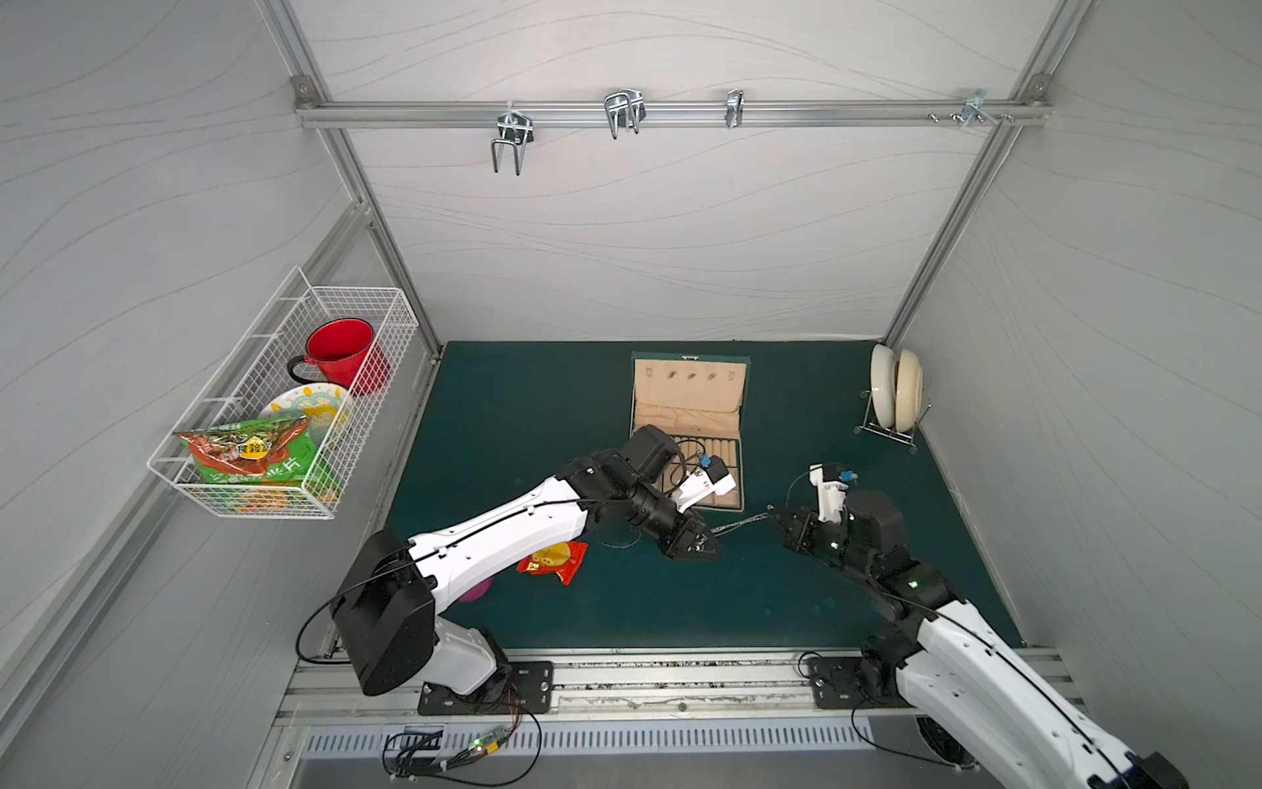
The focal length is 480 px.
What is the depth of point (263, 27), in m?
0.71
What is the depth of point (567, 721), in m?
0.73
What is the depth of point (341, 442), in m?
0.62
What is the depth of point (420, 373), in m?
1.22
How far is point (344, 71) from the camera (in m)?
0.80
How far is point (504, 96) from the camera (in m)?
0.81
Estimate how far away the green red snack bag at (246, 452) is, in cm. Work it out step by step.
Real size ≈ 7.2 cm
Edge pixels: (244, 421), (249, 482)
Apparent size = √((249 - 244)² + (482 - 421)²) = 61 px
Depth = focal length · real size / apparent size = 480 · 7.2 / 61 = 56.7 cm
